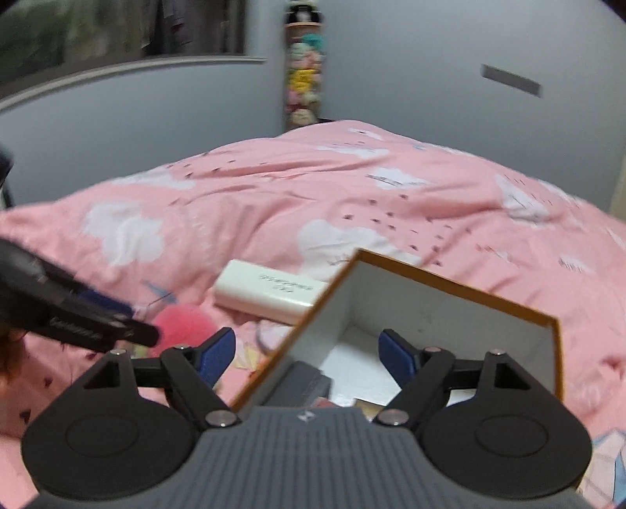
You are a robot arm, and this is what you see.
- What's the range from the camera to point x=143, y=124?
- The camera is 48.0 in from point x=143, y=124.
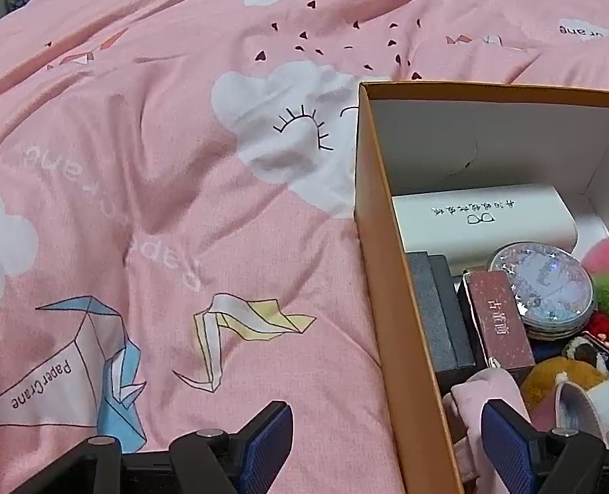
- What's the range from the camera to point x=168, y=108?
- The camera is 15.7 in from point x=168, y=108.
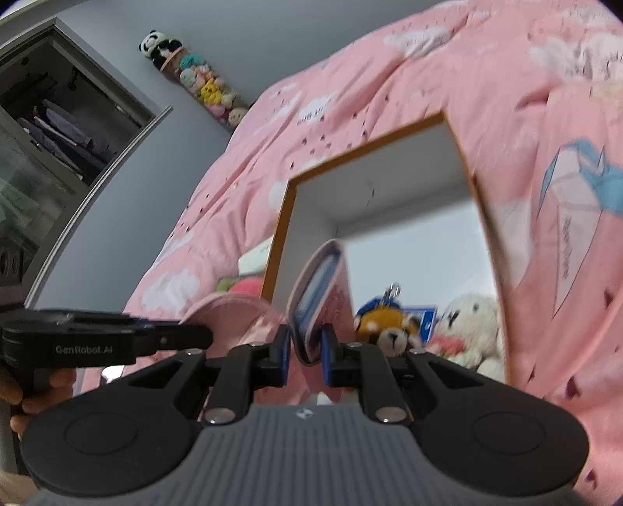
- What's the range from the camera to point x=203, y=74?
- The camera is 71.5 in from point x=203, y=74.
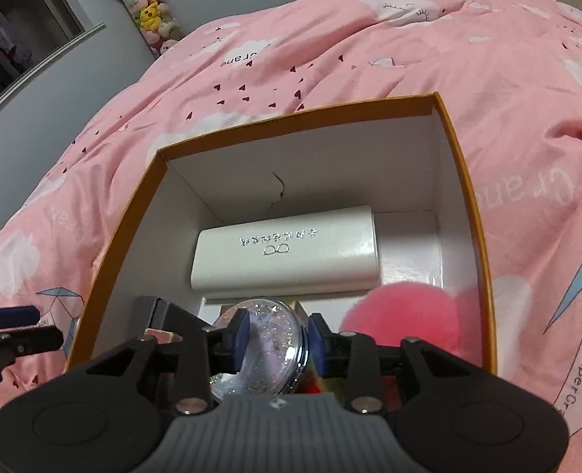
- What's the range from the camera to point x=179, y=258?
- The camera is 9.7 in from point x=179, y=258.
